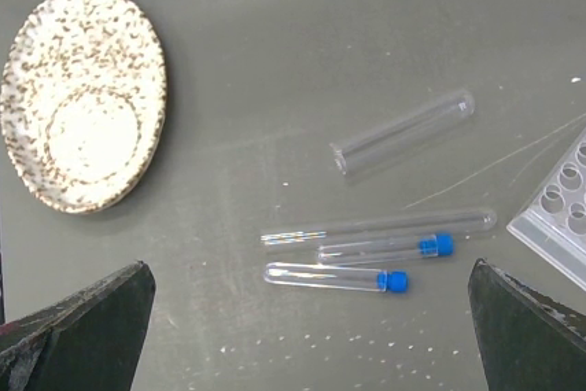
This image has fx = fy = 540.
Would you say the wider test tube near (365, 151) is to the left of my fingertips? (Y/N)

N.

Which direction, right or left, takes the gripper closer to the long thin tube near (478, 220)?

Right.

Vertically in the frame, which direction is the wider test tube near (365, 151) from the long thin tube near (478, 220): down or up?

Up.

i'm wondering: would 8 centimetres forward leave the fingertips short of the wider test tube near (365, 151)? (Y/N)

Y.

